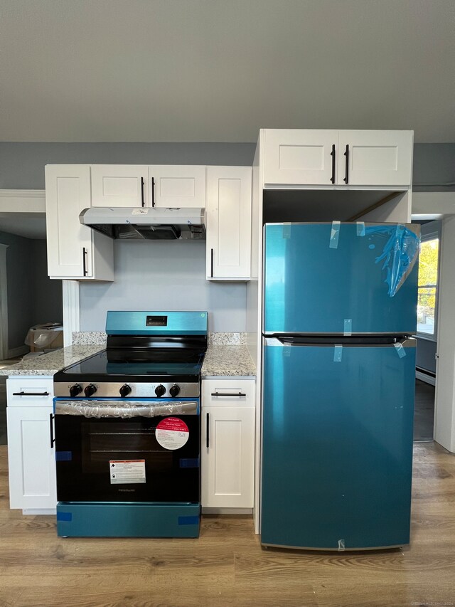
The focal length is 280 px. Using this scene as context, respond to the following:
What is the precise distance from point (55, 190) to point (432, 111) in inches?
110

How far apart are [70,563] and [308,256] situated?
2.09 m

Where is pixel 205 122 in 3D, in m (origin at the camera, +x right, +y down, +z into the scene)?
(-0.17, -1.37, 2.16)

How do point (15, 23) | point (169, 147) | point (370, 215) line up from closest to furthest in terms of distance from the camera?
point (15, 23) → point (370, 215) → point (169, 147)

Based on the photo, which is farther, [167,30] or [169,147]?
[169,147]

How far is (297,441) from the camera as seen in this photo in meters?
1.54

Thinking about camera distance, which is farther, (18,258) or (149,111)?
(18,258)

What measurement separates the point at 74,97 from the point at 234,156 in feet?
3.99

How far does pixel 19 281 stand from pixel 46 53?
5.97 meters

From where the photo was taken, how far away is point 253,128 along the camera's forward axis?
88.0 inches

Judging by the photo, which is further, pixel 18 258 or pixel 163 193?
pixel 18 258

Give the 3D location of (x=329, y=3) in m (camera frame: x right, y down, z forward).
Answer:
(0.46, -1.36, 1.29)

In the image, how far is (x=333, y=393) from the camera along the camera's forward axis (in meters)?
1.51

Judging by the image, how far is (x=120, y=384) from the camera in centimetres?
163

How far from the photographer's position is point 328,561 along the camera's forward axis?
1.57m

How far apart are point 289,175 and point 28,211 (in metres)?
2.19

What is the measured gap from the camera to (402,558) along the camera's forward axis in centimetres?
159

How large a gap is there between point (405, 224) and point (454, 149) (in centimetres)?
177

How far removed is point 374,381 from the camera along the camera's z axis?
4.94 feet

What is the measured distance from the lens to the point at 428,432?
298 cm

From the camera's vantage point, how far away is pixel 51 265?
2.11 metres

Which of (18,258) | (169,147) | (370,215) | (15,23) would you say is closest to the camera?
(15,23)

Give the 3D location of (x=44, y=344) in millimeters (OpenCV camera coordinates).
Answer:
(-3831, 863, 5961)
